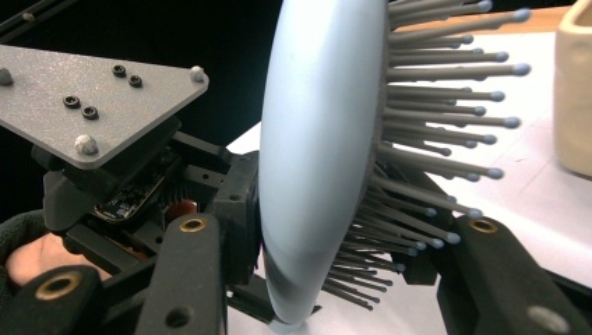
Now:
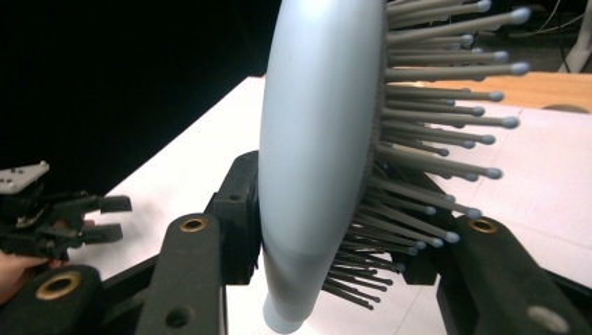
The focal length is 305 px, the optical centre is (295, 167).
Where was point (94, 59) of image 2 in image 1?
[205, 32]
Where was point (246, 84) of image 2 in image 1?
hidden
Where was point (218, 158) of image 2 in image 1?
hidden
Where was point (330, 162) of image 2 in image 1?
moved
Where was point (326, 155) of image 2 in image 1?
moved
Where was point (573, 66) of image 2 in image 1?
out of view
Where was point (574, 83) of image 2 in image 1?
out of view
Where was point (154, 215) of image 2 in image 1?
hidden
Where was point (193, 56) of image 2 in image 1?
hidden
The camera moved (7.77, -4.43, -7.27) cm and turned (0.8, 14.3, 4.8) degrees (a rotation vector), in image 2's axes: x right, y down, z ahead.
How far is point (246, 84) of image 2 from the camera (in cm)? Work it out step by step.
In image 1: hidden, so can't triangulate
Depth by eye: about 65.6 cm
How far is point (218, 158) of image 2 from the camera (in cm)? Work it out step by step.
In image 1: hidden, so can't triangulate
Depth by eye: about 48.8 cm
